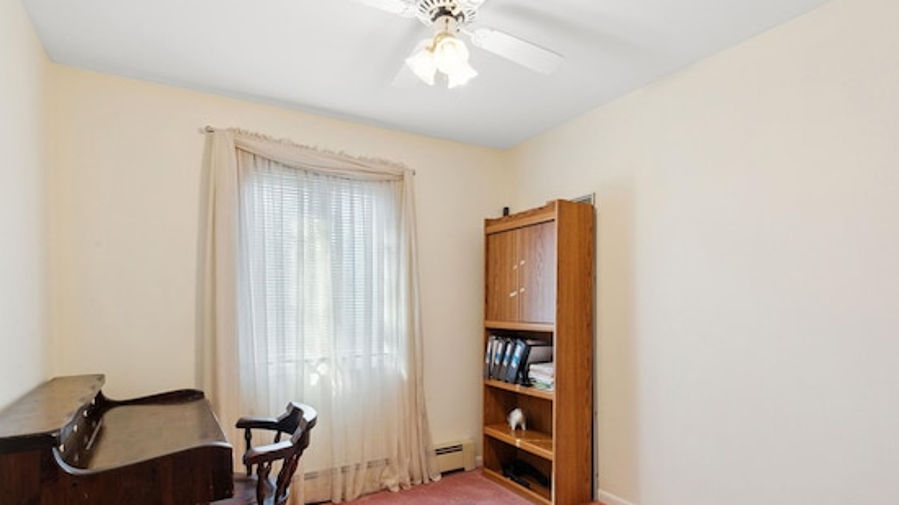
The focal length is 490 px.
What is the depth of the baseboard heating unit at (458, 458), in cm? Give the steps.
Edge pixels: (436, 464), (477, 456)
True size ≈ 29.7 cm
Size in pixels = sqrt((477 - 436)^2 + (464 - 456)^2) = 42 px
Depth = focal length * true size / size in pixels = 490 * 29.7 / 42 = 346.5 cm
